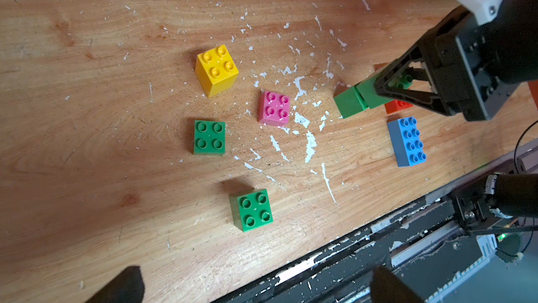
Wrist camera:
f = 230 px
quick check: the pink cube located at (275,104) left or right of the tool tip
right
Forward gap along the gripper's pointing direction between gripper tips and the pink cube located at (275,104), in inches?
7.7
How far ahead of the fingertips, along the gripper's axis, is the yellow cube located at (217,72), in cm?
17.4
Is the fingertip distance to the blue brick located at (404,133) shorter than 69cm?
yep
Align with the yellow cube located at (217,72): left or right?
left
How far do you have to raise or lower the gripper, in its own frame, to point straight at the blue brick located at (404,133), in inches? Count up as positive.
-1.7
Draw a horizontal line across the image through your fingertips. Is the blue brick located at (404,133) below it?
nope
